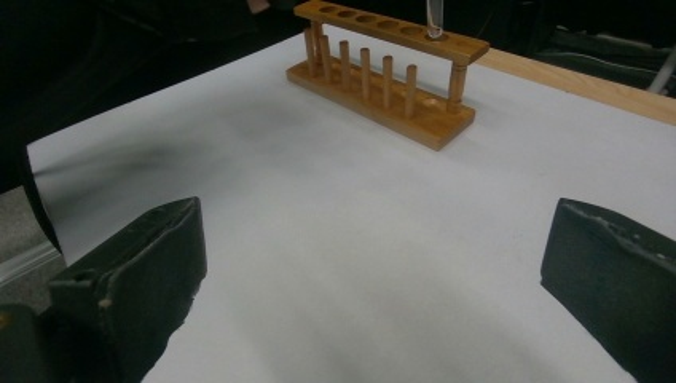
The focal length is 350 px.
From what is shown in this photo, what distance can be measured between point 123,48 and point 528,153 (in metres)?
0.358

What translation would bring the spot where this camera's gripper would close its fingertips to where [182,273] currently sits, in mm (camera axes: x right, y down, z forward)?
(-43, 10, -35)

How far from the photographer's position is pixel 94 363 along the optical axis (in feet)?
0.186

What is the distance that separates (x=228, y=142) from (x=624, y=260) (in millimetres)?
367

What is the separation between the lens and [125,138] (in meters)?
0.405

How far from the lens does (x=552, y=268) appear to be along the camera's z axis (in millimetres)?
83

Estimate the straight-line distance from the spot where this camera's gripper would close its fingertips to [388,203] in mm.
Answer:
191

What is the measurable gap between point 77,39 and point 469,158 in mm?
329

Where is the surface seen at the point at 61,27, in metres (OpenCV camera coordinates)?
(-0.185, -0.110, 0.230)

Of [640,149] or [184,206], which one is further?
[640,149]

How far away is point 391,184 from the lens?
0.316 meters

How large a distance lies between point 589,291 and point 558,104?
0.382m

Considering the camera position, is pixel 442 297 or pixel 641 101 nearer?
pixel 442 297

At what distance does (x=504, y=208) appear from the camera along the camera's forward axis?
0.285 m

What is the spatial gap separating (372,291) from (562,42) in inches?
82.95

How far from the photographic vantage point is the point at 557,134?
345 mm

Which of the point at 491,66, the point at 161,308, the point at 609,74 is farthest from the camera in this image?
the point at 609,74

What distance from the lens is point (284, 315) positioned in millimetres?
236

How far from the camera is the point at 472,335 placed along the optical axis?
21.6 cm

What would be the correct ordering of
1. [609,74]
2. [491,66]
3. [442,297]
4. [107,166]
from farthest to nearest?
[609,74] → [491,66] → [107,166] → [442,297]

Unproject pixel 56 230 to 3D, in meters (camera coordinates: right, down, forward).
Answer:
(-0.254, 0.035, 0.311)

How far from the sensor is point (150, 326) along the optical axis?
6.7 centimetres

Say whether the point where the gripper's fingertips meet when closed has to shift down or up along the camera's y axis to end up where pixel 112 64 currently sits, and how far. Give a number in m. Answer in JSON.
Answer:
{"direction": "up", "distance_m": 0.104}

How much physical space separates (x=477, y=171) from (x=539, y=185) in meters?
0.052

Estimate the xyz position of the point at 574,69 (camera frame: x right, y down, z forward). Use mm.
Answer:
(1101, -569, 1587)

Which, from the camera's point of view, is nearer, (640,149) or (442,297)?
(442,297)

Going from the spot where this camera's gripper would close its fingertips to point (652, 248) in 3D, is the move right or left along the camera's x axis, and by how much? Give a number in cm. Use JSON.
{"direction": "right", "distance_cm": 4.8}
